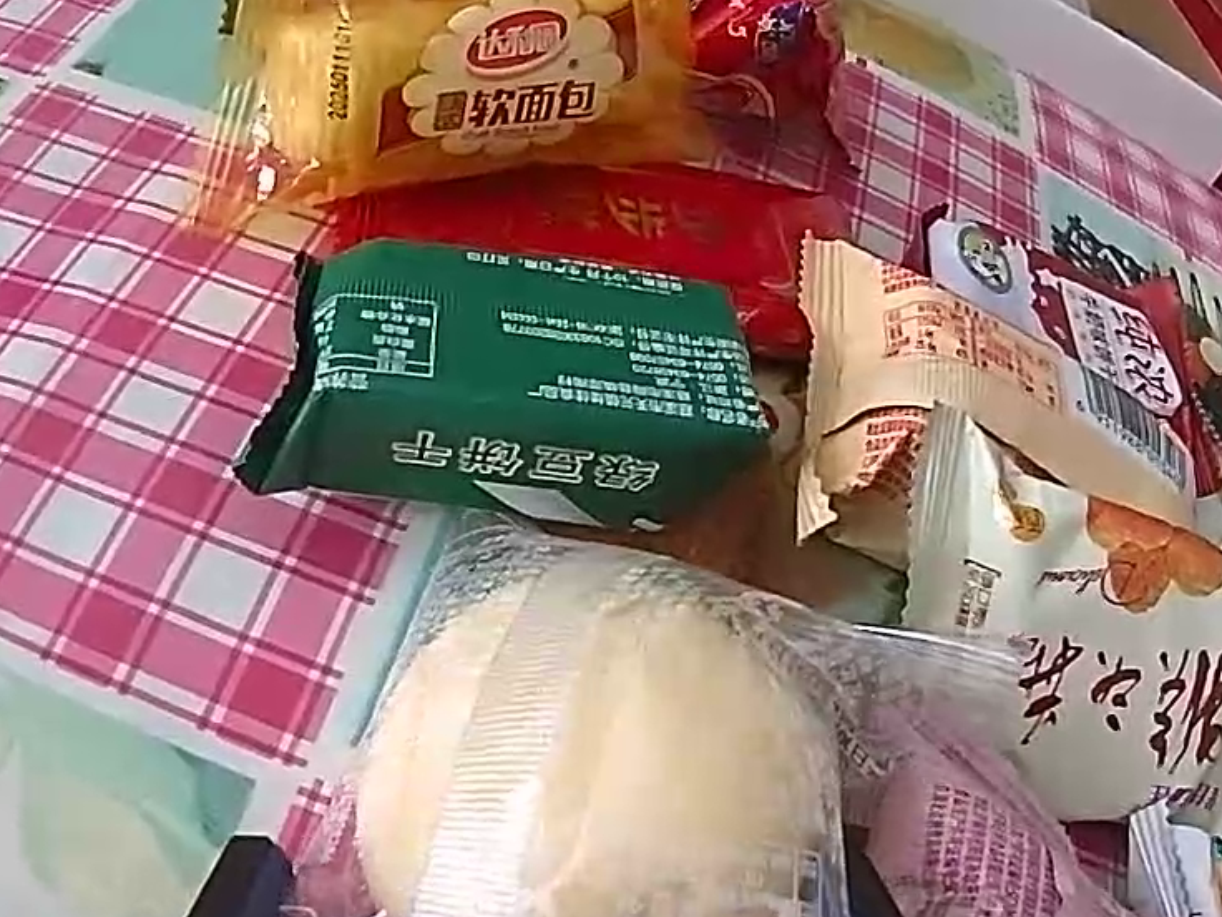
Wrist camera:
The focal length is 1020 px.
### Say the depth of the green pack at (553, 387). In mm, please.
Around 148 mm.

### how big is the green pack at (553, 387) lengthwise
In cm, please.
close to 7 cm

